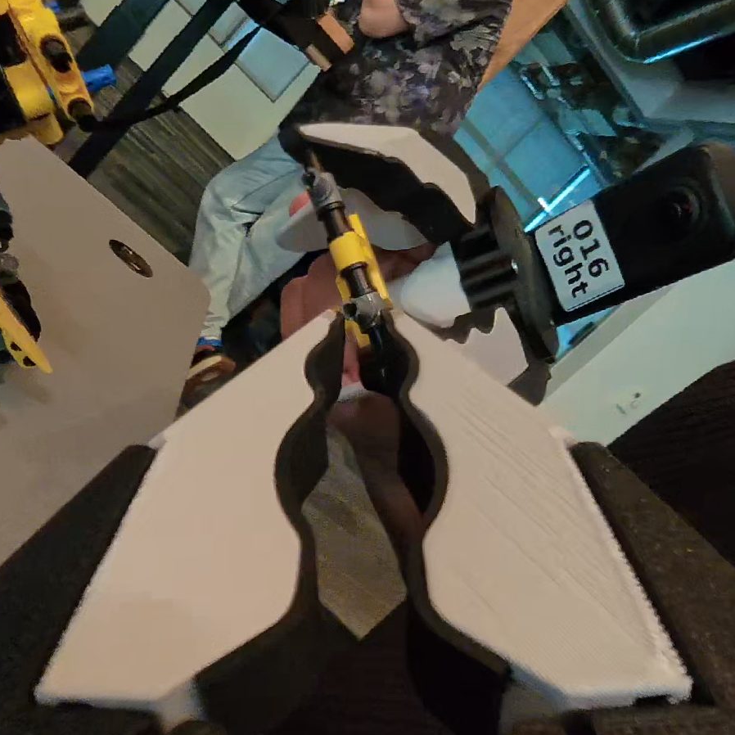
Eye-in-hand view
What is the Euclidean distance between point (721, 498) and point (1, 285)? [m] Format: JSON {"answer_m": 0.288}
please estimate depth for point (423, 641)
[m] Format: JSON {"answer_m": 0.072}
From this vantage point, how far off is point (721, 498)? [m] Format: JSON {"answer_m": 0.274}
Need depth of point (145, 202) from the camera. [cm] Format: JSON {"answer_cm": 342.9}
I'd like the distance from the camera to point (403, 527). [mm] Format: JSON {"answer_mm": 359}
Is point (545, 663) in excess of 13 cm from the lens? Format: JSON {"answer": false}
